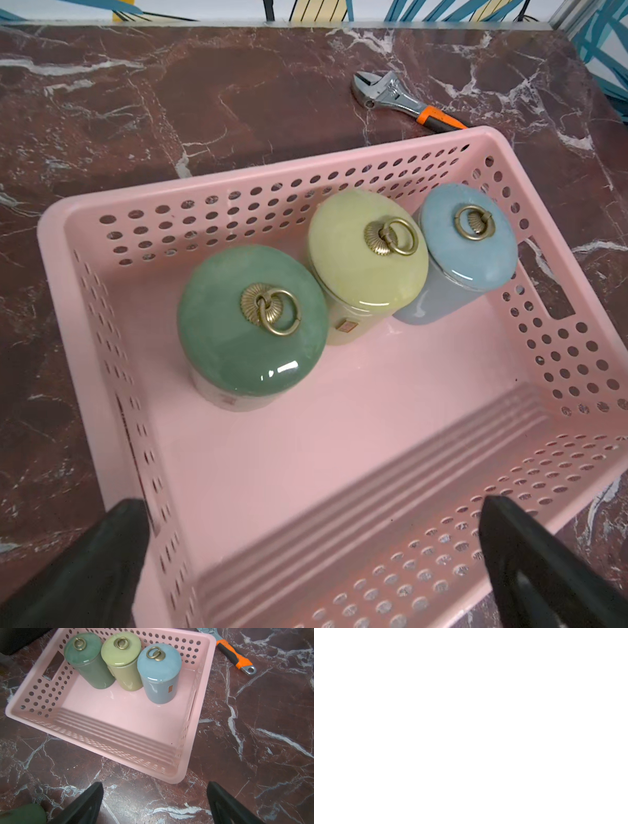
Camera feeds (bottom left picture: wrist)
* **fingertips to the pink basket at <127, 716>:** 19.8cm.
